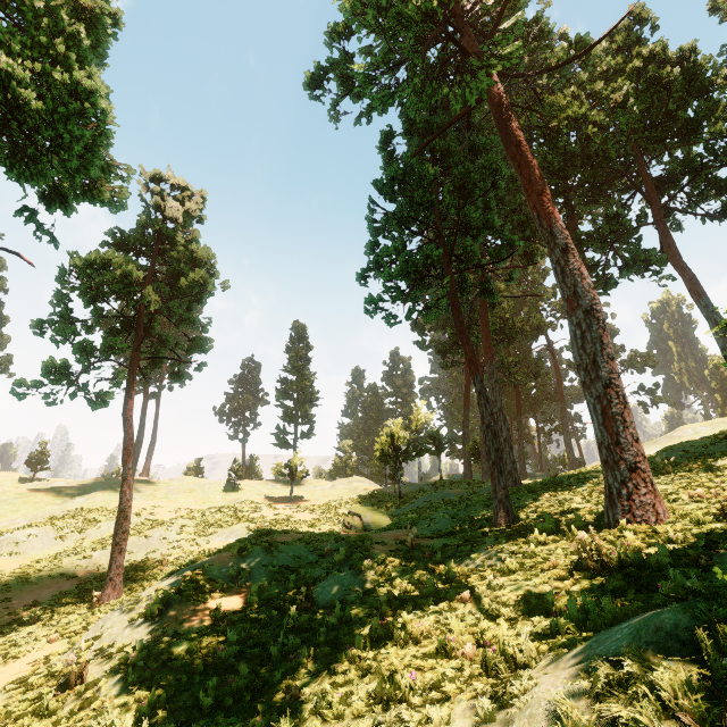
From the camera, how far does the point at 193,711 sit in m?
6.90

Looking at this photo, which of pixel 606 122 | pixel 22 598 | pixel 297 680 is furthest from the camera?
pixel 606 122

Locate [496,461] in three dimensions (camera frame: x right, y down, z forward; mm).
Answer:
(5192, 3822, 14141)

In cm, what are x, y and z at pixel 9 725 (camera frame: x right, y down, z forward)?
(-728, 745, 748)

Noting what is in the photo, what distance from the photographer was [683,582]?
458cm

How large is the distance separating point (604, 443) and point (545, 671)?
8.34 meters

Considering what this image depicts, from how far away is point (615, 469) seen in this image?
34.4 ft

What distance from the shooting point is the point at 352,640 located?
7926mm

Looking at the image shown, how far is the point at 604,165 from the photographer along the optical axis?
907 inches

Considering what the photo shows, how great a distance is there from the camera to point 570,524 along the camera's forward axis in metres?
10.8

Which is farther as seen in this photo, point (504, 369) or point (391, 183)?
point (504, 369)

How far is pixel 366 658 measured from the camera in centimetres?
685

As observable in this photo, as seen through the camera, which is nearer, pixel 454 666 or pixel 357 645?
pixel 454 666

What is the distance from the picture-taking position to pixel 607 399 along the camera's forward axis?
11.0m

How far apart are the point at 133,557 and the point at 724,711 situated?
93.2ft

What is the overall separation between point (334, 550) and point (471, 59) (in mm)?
19221

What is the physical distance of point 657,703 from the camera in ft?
9.57

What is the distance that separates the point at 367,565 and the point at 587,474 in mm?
12525

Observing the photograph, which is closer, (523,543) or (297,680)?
(297,680)

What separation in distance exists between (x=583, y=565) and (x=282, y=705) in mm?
6585

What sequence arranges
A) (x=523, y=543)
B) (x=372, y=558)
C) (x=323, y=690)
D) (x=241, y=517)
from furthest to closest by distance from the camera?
(x=241, y=517) > (x=372, y=558) > (x=523, y=543) > (x=323, y=690)

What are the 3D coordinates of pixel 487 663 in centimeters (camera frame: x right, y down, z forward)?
(166, 402, 486)

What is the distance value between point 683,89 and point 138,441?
178 feet
